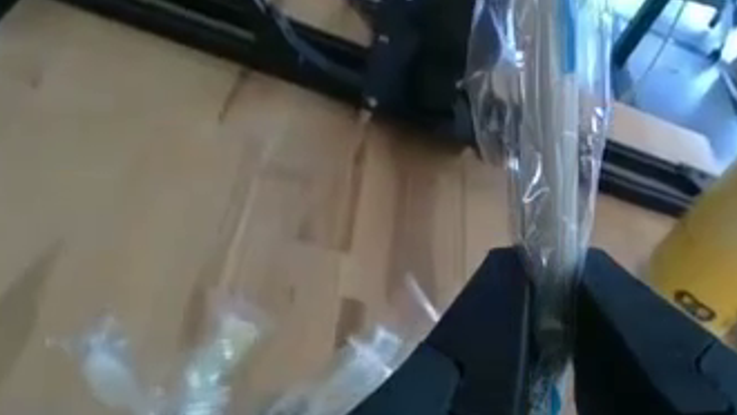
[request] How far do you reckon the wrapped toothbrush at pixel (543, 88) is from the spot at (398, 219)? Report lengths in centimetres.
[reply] Approximately 53.3 cm.
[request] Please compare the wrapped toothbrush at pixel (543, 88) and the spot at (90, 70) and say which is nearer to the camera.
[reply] The wrapped toothbrush at pixel (543, 88).
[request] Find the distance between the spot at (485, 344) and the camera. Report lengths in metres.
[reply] Approximately 0.073 m.
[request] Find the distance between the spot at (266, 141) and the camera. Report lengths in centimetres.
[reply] Approximately 63.6 cm.
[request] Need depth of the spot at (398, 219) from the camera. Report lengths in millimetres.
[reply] Approximately 627 mm.
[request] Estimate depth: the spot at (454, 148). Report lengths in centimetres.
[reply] Approximately 71.6 cm.
